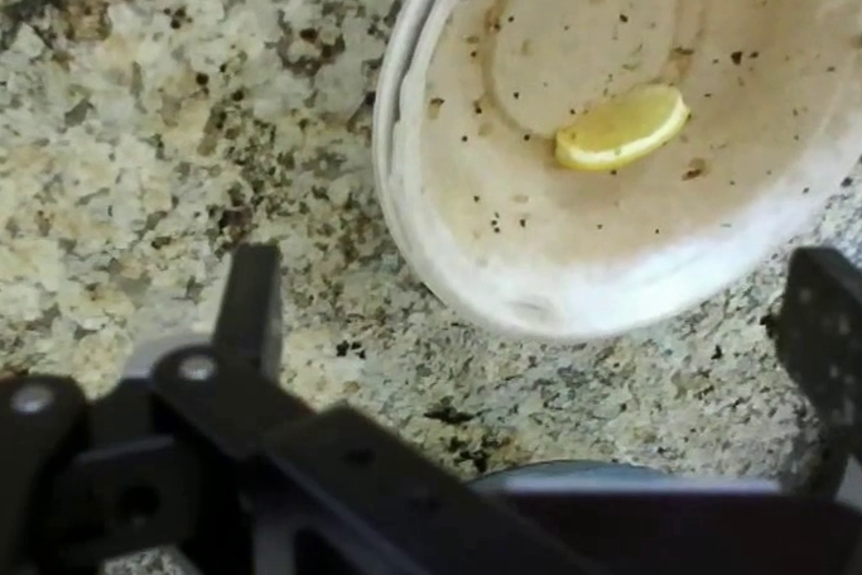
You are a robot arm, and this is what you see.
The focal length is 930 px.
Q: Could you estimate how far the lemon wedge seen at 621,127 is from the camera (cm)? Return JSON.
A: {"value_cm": 37.5}
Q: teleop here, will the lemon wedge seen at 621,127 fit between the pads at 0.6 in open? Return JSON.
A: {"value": false}
